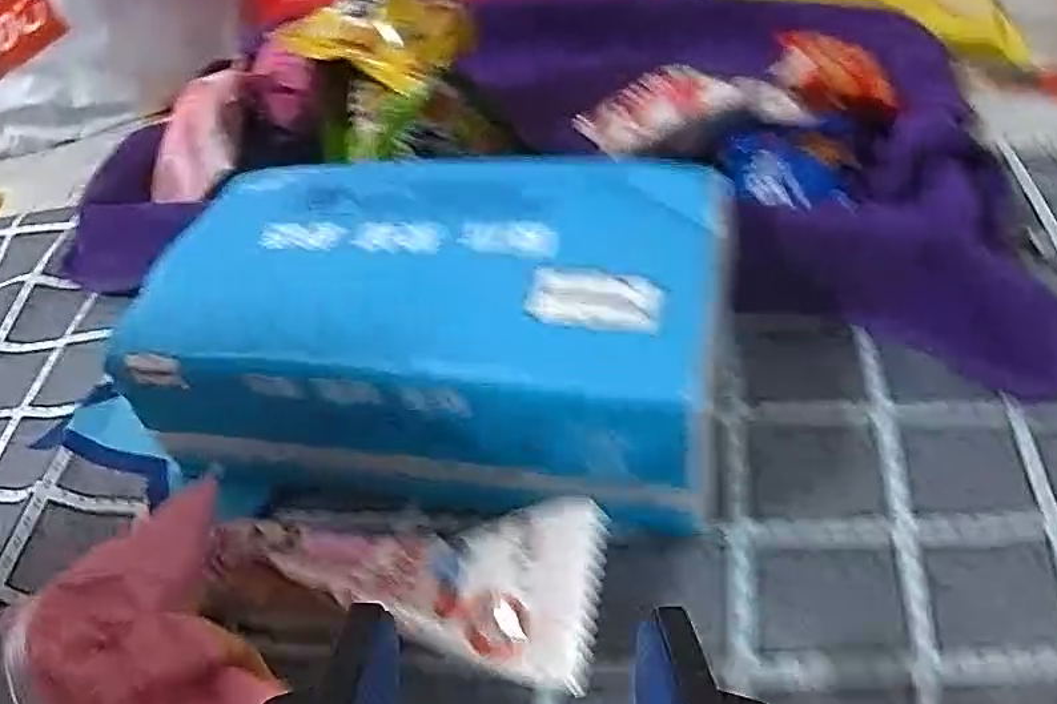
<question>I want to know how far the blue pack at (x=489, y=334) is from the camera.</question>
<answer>Estimated at 170 millimetres.</answer>
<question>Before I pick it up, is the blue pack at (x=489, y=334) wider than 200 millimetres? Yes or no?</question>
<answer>no</answer>
